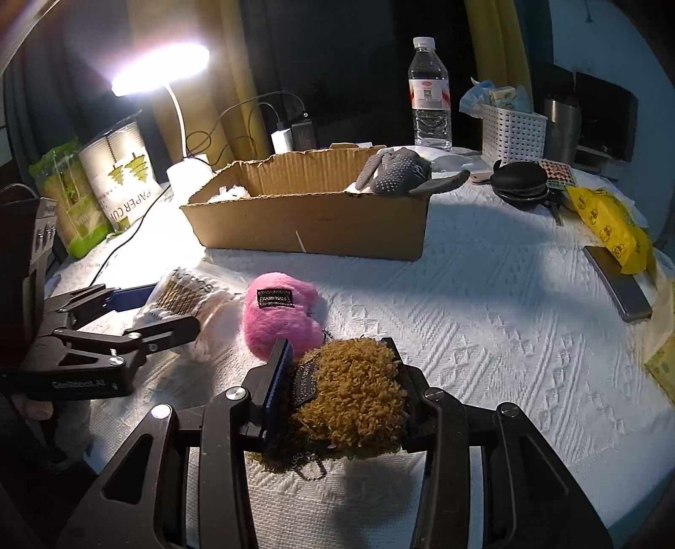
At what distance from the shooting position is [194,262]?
282mm

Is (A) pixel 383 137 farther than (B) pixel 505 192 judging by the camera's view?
Yes

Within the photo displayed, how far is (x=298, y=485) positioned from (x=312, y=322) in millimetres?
107

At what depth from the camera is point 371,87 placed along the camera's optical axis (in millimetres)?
706

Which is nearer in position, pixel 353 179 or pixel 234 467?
pixel 234 467

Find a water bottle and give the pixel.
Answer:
(428, 93)

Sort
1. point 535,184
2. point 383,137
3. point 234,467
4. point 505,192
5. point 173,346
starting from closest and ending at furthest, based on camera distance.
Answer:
point 234,467 < point 173,346 < point 535,184 < point 505,192 < point 383,137

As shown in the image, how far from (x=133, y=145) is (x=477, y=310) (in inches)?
24.04

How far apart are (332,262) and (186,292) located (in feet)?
0.43

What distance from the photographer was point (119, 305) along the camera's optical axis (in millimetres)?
166

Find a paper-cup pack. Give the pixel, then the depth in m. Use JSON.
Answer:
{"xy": [122, 178], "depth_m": 0.364}

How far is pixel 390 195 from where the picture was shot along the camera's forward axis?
0.581 feet

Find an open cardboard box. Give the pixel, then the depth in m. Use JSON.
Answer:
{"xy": [312, 224], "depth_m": 0.221}

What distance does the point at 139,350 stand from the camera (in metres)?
0.11

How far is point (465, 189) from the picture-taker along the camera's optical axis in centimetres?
31.5

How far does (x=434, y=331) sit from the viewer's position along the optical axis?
169mm

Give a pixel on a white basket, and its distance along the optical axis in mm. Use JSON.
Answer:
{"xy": [513, 131], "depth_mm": 291}

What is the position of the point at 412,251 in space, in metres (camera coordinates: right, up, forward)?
(0.068, 0.021, 0.216)

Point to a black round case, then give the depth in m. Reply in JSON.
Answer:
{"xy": [521, 180], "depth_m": 0.242}

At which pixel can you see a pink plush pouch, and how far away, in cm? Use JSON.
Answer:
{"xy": [283, 317], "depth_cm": 16.3}

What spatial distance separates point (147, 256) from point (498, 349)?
1.417ft

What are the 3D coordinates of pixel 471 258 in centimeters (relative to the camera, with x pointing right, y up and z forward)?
(12.6, 1.6, 21.5)

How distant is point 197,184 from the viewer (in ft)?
1.47
